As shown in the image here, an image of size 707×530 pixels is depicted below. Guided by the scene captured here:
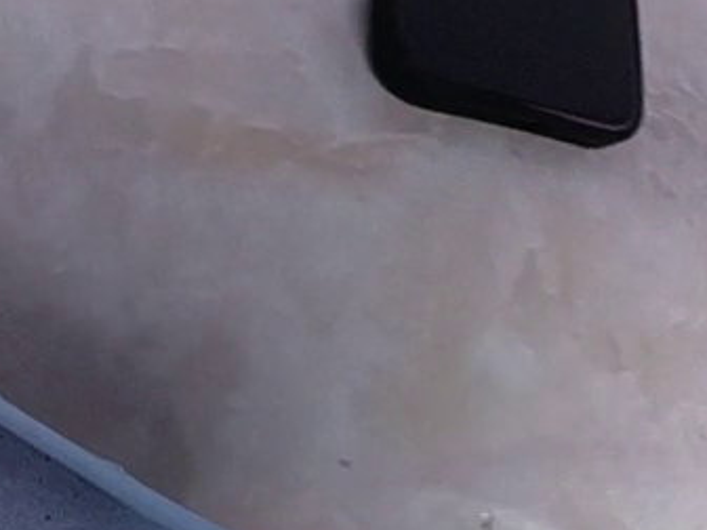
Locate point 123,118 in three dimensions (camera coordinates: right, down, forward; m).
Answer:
(-0.046, -0.029, 0.142)

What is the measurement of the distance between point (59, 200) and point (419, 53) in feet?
0.266

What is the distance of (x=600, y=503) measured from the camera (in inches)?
6.65

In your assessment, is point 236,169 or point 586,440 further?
point 586,440

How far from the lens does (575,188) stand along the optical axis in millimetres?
183

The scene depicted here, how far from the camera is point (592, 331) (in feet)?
0.580

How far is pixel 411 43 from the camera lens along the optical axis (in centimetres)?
15.8

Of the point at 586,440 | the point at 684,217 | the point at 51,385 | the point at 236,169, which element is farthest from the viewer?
the point at 684,217

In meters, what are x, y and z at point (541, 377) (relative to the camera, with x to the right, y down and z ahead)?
(0.044, 0.026, 0.169)

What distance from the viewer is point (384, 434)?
0.496 feet

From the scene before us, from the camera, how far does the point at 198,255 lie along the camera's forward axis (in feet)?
0.470

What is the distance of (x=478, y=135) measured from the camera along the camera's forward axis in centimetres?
17.4

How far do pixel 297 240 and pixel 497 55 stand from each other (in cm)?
6.4

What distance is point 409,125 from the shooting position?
167mm

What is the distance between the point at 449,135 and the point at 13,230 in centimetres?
9.8

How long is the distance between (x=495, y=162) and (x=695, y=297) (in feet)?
0.241

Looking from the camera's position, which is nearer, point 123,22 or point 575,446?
point 123,22

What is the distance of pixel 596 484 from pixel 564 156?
83 mm

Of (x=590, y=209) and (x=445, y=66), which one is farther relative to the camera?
(x=590, y=209)

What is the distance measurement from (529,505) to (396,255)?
6.5 centimetres

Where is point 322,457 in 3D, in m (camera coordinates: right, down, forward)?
(-0.007, 0.038, 0.145)

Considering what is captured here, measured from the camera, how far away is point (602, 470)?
0.171m

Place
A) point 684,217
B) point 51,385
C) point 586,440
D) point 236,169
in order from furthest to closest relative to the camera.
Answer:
1. point 684,217
2. point 586,440
3. point 236,169
4. point 51,385
